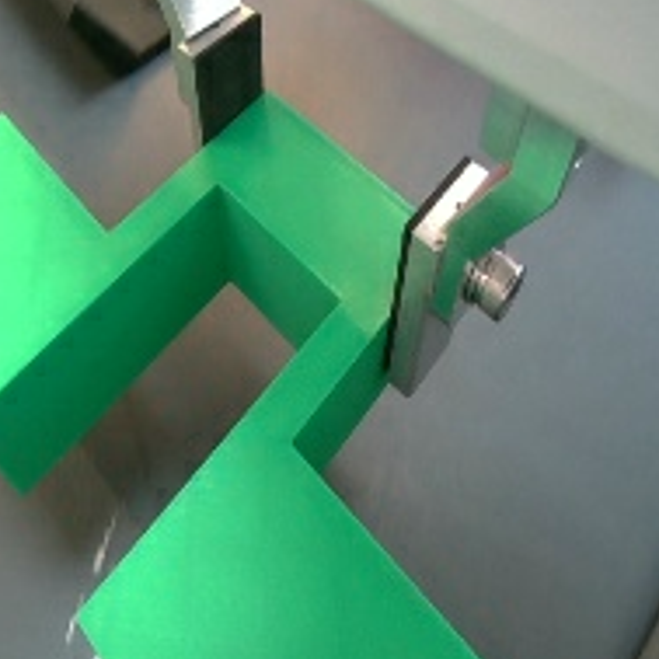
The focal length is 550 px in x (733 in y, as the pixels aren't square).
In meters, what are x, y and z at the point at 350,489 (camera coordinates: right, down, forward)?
(0.007, 0.043, 0.192)

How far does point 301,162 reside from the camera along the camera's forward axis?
0.160 metres

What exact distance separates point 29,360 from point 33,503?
0.068m

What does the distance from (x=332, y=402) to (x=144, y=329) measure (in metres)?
0.060

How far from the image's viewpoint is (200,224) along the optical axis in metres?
0.155

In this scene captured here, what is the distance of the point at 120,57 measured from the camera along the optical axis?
26.8 centimetres

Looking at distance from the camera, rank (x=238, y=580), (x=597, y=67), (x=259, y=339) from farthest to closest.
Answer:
(x=259, y=339) > (x=238, y=580) > (x=597, y=67)

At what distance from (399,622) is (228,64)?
120 mm

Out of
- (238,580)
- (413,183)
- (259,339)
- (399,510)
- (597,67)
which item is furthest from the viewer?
(413,183)

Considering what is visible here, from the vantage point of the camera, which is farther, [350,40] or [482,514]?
[350,40]

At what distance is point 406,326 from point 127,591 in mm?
76

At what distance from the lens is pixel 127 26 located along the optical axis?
26.8 cm

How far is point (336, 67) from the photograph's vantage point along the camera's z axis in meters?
0.283

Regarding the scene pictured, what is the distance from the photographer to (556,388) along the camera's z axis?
0.220 meters

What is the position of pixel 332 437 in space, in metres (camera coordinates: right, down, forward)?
(0.001, 0.021, 0.141)

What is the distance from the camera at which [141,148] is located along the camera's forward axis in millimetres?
246

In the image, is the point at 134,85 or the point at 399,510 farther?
the point at 134,85

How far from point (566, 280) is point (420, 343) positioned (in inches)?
5.41

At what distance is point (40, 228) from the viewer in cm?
14.5

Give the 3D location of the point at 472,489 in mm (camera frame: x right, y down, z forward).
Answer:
(51, 44, 197)

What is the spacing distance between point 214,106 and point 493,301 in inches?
3.55

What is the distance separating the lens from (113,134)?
24.8 cm
